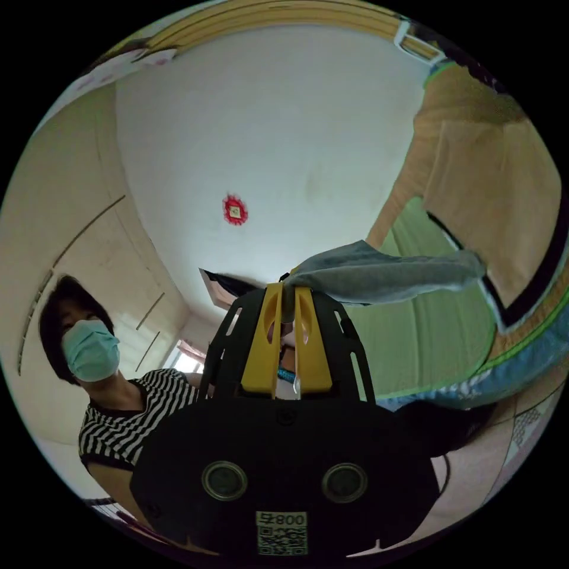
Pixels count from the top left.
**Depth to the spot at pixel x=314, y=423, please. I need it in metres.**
0.043 m

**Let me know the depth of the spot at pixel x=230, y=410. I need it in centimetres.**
4.6 cm

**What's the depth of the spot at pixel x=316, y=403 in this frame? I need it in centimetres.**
4.9 cm

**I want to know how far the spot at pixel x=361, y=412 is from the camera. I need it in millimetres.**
45 mm

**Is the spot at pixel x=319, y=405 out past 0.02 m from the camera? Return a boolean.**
true

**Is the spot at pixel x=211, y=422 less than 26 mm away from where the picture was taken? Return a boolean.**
false

